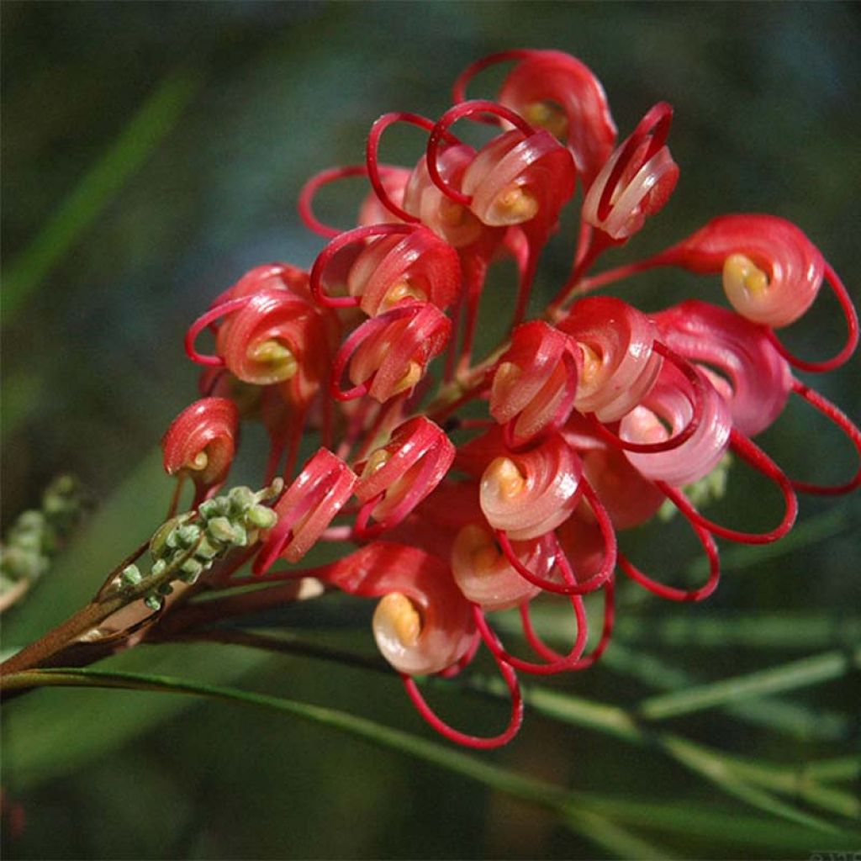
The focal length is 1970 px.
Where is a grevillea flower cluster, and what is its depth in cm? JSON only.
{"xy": [519, 411], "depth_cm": 19.0}
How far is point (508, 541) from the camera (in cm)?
19.2
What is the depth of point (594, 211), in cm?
19.7
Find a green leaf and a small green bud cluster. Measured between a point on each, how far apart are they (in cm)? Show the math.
Green leaf: at (486, 772), depth ≈ 20.9 cm
Small green bud cluster: at (200, 540), depth ≈ 17.4 cm
Difference across the image ≈ 3.7 cm
Depth difference = 20.9 - 17.4 = 3.5 cm
Distance = √(difference across the image² + depth difference²) = √(3.7² + 3.5²) = 5.1 cm
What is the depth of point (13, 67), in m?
0.307
